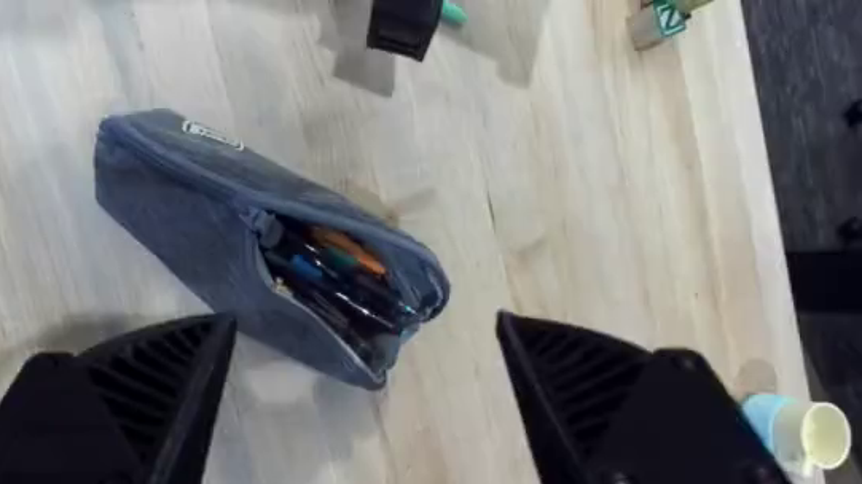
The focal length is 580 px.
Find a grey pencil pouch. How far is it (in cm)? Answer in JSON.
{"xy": [244, 239], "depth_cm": 32.1}
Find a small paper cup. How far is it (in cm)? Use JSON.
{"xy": [795, 429], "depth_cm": 49.1}
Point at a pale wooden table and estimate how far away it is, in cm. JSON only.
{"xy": [561, 209], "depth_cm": 48.6}
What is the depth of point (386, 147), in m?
0.435
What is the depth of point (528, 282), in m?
0.476
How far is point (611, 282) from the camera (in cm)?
50.3
